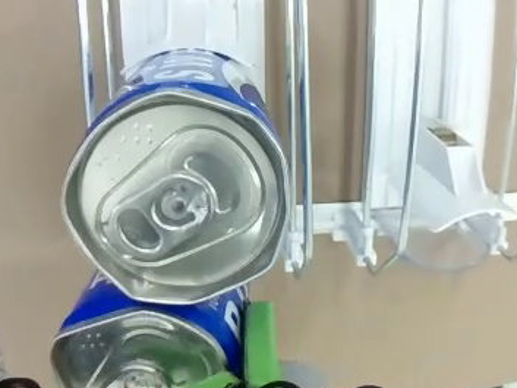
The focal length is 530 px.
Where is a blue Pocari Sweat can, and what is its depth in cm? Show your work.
Location: (175, 189)
Edges: (66, 222), (277, 138)
Apparent span = √((277 − 66)² + (222 − 138)²) = 227 px
Real span ≈ 5.1 cm
Distance = focal length × real span / apparent span = 530 × 5.1 / 227 = 11.9 cm
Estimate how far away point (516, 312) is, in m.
0.314
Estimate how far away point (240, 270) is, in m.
0.124
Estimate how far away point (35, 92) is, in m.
0.246
